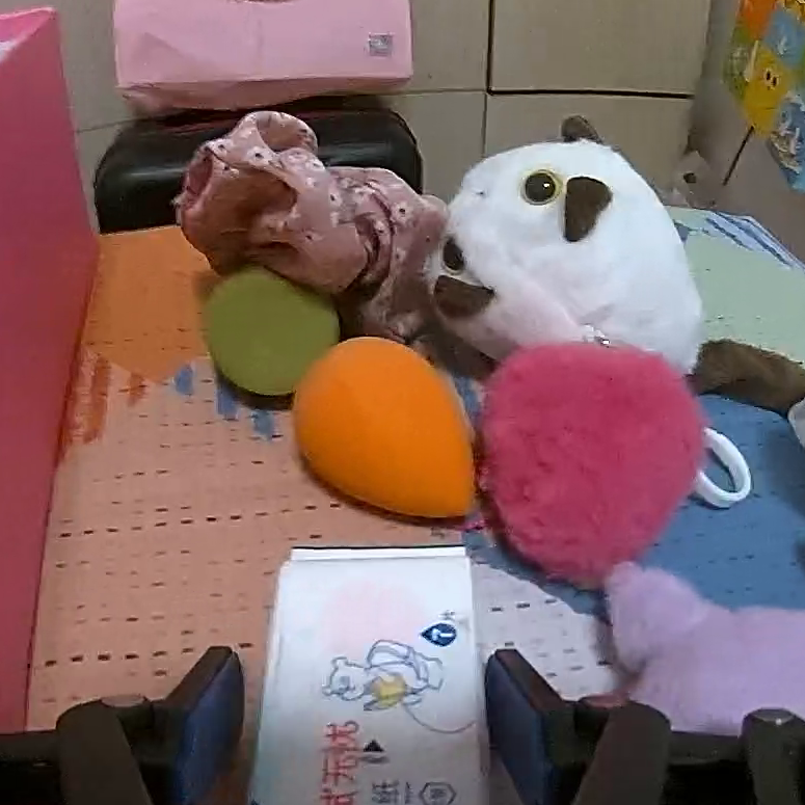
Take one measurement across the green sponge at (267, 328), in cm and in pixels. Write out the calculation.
Real span ~ 3.4 cm
Opposite edges: (239, 387), (291, 282)
Apparent span = sqrt((291 - 239)**2 + (387 - 282)**2) = 117 px
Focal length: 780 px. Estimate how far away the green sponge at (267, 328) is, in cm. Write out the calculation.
Distance = focal length * real span / apparent span = 780 * 3.4 / 117 = 22.7 cm
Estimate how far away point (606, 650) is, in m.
0.172
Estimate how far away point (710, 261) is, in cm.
30.9
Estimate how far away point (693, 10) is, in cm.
88.0
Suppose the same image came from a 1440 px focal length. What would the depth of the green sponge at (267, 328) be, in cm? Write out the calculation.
Distance = focal length * real span / apparent span = 1440 * 3.4 / 117 = 41.8 cm
